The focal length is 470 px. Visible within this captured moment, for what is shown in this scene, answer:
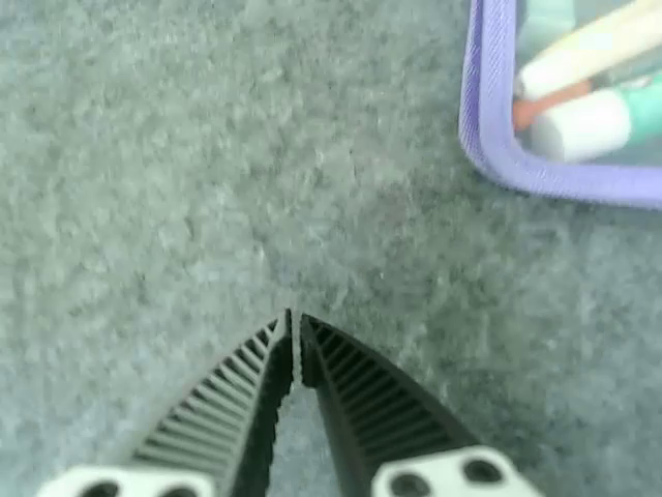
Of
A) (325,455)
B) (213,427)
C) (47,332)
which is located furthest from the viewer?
(47,332)

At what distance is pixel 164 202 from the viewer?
0.580ft

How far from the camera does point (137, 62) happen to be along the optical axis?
196 mm

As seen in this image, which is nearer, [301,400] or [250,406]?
[250,406]

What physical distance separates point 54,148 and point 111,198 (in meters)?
0.04

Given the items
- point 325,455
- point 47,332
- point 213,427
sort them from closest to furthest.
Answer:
point 213,427 < point 325,455 < point 47,332

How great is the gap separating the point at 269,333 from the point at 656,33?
0.18 metres

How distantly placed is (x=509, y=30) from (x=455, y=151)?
0.143 feet

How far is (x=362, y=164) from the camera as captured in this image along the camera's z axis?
0.17 metres

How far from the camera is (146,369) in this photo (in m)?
0.16

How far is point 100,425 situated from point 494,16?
193 millimetres

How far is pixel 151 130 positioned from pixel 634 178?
17.1 cm

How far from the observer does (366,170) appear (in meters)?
0.17

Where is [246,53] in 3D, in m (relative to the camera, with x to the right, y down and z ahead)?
(-0.033, -0.079, 0.190)

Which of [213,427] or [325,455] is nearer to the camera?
[213,427]

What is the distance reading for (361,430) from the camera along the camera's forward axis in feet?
0.29

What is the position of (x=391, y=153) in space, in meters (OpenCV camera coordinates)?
(0.023, -0.035, 0.171)

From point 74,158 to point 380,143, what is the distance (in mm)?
121

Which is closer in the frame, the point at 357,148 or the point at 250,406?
the point at 250,406

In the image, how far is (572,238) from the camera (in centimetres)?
15.6

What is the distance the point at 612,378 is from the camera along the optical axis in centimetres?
14.3

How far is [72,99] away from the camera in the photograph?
194 millimetres

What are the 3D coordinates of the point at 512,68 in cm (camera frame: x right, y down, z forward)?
(6.1, -6.0, 15.7)
